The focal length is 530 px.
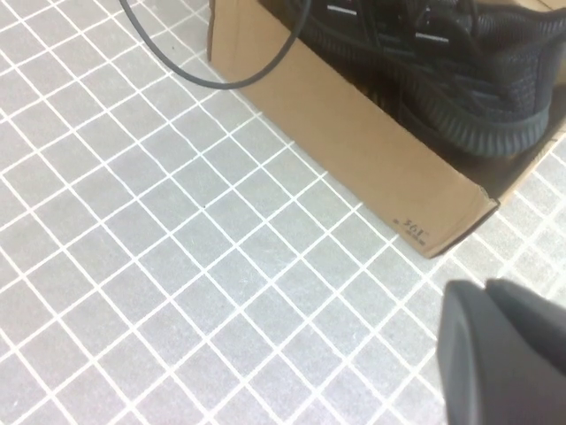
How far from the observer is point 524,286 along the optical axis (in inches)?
20.88

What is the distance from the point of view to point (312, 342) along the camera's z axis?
18.55 inches

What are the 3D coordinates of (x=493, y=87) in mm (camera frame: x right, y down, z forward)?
(151, -91, 370)

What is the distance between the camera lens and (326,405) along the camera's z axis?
0.45 metres

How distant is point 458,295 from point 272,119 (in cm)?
47.1

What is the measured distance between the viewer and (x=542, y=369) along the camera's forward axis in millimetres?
69

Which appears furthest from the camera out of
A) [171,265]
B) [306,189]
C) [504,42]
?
[306,189]

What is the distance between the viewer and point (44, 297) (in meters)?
0.45

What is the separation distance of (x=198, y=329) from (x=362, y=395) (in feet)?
0.50

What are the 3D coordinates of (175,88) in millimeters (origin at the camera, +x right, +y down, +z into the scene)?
(-105, -138, 563)

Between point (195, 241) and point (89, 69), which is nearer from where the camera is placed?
point (195, 241)

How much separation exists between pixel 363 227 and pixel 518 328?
0.45 metres

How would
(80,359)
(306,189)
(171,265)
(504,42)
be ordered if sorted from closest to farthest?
1. (504,42)
2. (80,359)
3. (171,265)
4. (306,189)

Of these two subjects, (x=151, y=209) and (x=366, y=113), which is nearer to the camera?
(x=366, y=113)

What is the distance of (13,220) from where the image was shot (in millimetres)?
474

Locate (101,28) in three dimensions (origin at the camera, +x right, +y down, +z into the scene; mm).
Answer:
(-188, -205, 580)

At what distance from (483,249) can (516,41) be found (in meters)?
0.24

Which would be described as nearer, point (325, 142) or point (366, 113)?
point (366, 113)

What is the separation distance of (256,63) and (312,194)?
139mm

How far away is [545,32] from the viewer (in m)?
0.35

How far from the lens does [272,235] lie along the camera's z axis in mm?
508

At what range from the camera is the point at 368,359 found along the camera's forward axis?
18.62 inches

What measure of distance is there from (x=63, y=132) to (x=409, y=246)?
35.7cm
